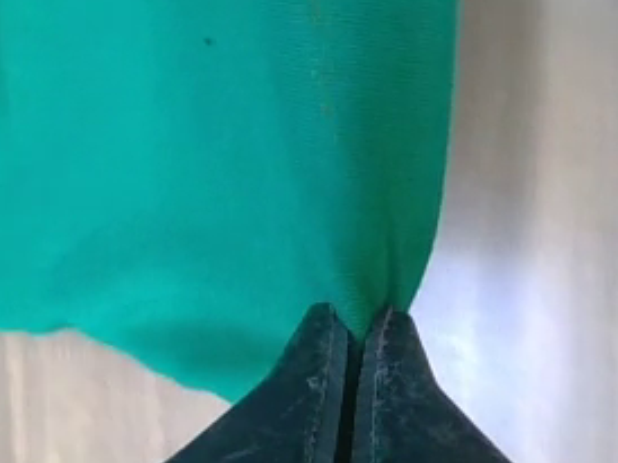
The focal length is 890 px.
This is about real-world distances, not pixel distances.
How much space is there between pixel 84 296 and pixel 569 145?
0.500ft

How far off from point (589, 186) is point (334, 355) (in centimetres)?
14.1

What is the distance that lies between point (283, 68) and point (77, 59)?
6.4 cm

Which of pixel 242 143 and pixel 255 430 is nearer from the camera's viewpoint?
pixel 255 430

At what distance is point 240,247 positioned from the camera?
0.853ft

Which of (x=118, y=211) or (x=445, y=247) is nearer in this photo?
(x=445, y=247)

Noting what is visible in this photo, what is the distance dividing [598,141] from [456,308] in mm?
62

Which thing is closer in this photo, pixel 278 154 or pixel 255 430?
pixel 255 430

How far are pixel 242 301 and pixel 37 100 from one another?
0.085 metres

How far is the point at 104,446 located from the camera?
295 millimetres

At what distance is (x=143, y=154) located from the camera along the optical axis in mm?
262

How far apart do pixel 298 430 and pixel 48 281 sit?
20.6 cm

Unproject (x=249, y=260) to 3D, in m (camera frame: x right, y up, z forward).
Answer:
(-0.017, -0.009, 0.260)

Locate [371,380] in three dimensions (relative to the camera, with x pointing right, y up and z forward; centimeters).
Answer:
(0.8, -1.8, 10.6)

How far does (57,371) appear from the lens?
293 millimetres

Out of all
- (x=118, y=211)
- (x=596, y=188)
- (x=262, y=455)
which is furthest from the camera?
(x=118, y=211)

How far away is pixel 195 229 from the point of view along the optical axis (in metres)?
0.263

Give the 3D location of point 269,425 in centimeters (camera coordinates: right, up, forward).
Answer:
(-0.4, -2.0, 9.4)

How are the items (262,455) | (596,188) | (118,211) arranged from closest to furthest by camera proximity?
(262,455) < (596,188) < (118,211)

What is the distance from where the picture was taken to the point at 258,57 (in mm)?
242

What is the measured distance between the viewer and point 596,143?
0.232 meters

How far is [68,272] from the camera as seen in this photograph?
279 millimetres

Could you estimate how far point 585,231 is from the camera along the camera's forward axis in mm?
238
